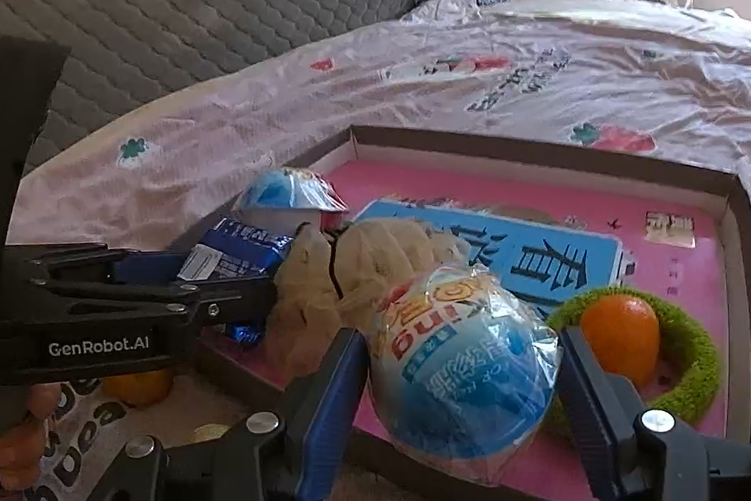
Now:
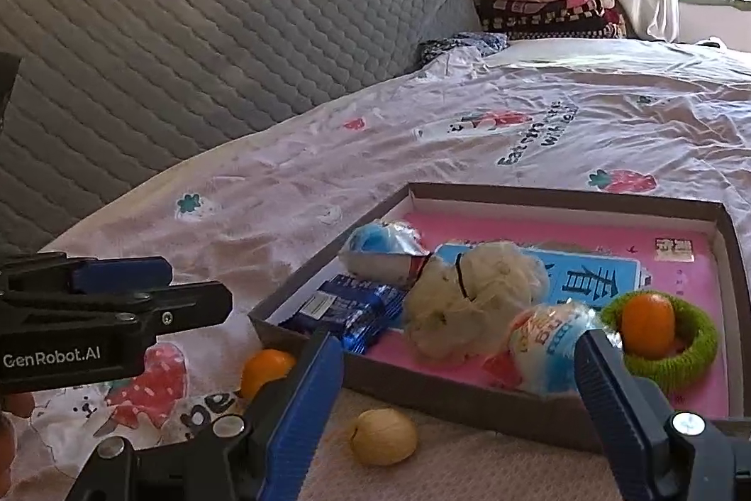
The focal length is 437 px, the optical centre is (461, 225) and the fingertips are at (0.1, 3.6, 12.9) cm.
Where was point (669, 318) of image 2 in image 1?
[651, 334]
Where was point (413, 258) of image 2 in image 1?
[323, 214]
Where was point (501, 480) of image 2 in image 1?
out of view
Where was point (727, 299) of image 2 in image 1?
[736, 306]
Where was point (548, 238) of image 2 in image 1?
[508, 200]
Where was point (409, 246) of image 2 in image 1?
[319, 200]
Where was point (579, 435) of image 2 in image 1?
[473, 497]
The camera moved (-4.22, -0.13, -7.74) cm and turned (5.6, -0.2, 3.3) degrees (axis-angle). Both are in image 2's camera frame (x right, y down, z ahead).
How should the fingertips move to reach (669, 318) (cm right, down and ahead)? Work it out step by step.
Match in image 1: (651, 334)
Lens distortion: large, but it mostly cancels out here
Corrected for the turn = (651, 334) rotated by (-5.6, 0.2, -3.3) degrees = (666, 369)
Disparity in y = 369 - 318 = 51 px
Pixels from centre = 369 - 225 = 144 px
Depth = (focal length * move down - pixels from centre * move ahead) / disparity = (437 * (-0.13) - 144 * (-7.74)) / 51 = (-56.81 - (-1114.56)) / 51 = 1057.75 / 51 = 20.7 cm
Right of the camera ≈ 11.0 cm
Down from the camera ≈ 4.9 cm
Offset = (right, down, depth) - fingertips = (11.0, 4.9, 20.7) - (0.1, 3.6, 12.9) = (10.9, 1.3, 7.8) cm
Between the fingers? no
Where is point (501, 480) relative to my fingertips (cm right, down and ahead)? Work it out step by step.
Match in image 1: out of view, so can't triangulate
Depth ≈ 17.7 cm
Right of the camera ≈ 1.8 cm
Down from the camera ≈ 11.8 cm
Offset = (right, down, depth) - fingertips = (1.8, 11.8, 17.7) - (0.1, 3.6, 12.9) = (1.7, 8.2, 4.8) cm
Between the fingers? no
